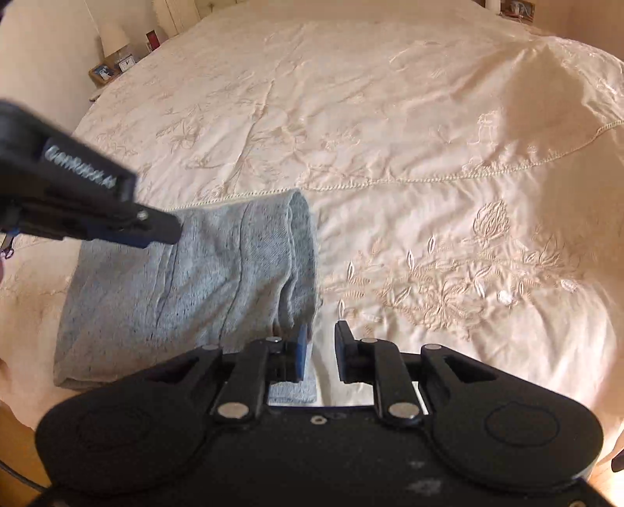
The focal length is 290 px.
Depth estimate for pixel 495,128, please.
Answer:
0.325 m, roughly.
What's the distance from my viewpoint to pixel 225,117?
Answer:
Estimated at 0.433 m.
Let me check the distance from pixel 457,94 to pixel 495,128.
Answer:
About 0.103 m, straight-line.
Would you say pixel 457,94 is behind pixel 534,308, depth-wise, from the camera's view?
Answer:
yes
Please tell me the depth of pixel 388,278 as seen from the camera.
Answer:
About 0.241 m.
